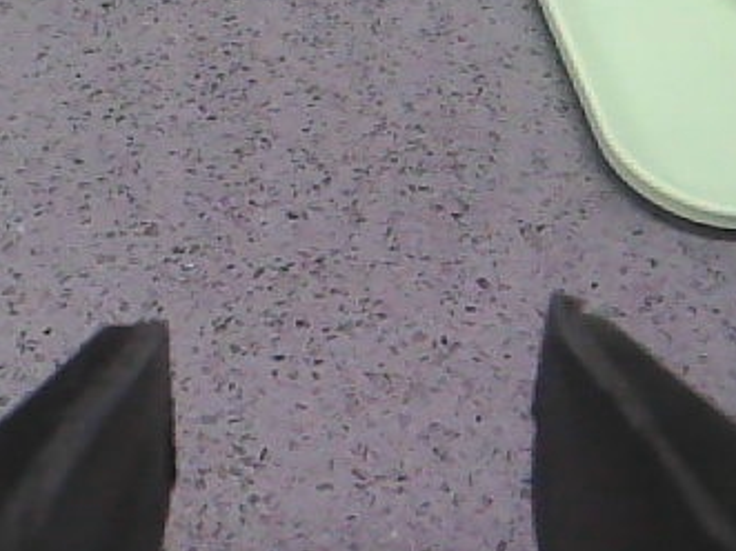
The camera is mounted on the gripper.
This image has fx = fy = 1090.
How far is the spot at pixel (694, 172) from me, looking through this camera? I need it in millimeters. 311 mm.
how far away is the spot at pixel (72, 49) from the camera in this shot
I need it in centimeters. 32.0 cm.
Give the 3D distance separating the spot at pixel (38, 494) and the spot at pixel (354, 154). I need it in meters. 0.228 m.
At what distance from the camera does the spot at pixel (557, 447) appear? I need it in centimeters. 11.3 cm.
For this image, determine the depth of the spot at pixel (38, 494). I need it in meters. 0.084 m.
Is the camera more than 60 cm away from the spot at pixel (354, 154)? No.
